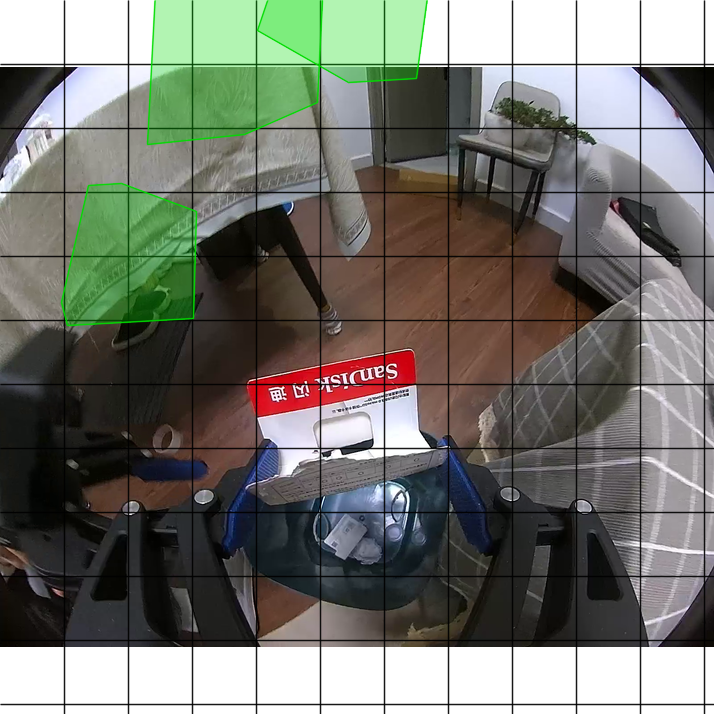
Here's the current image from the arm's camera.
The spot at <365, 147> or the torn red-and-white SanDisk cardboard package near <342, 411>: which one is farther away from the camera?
spot at <365, 147>

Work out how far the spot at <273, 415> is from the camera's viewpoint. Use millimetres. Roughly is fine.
117

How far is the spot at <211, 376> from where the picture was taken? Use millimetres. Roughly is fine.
741

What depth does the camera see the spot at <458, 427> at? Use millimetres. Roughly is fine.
605

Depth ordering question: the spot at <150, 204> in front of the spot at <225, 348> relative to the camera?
yes

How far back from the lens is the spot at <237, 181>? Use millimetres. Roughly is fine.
305

